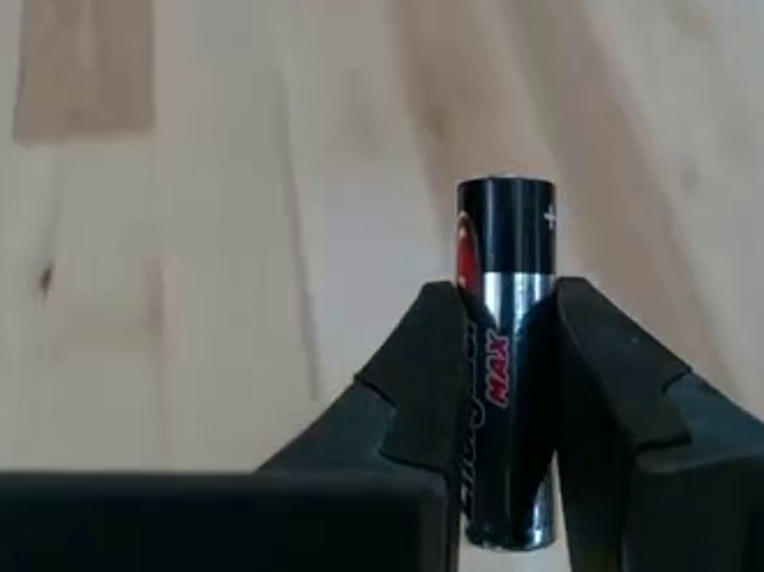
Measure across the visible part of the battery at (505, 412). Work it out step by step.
True span ≈ 4.6 cm
Opposite edges: (505, 176), (505, 550)
Span in pixels = 550 - 176 = 374 px
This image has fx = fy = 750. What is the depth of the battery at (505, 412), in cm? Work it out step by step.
Depth = focal length × true span / span in pixels = 750 × 4.6 / 374 = 9.2 cm
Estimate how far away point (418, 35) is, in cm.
28.6
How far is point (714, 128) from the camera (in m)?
0.277
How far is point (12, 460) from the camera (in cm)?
19.5
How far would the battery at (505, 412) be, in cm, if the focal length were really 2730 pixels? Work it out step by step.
Depth = focal length × true span / span in pixels = 2730 × 4.6 / 374 = 33.6 cm
